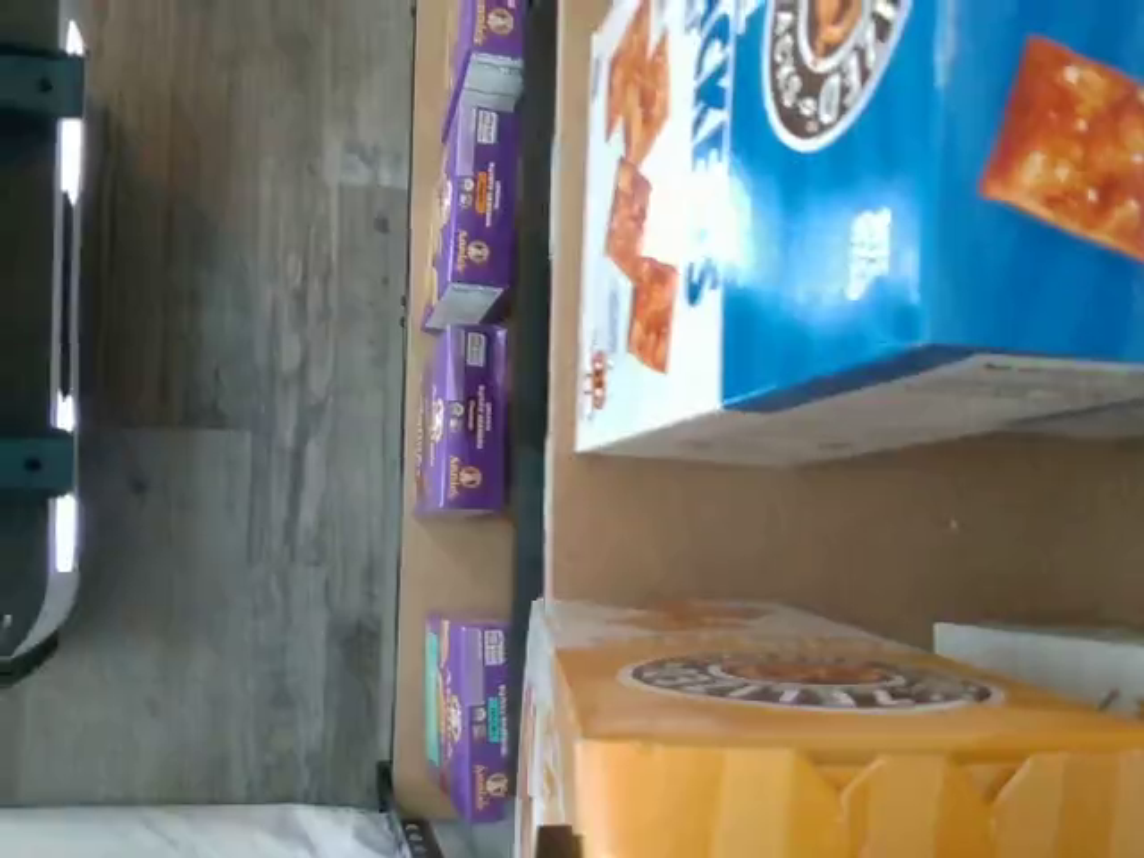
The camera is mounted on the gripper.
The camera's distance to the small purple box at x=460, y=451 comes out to 80 centimeters.
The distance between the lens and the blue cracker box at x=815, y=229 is 19 centimeters.
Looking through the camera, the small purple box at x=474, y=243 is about 81 centimeters away.
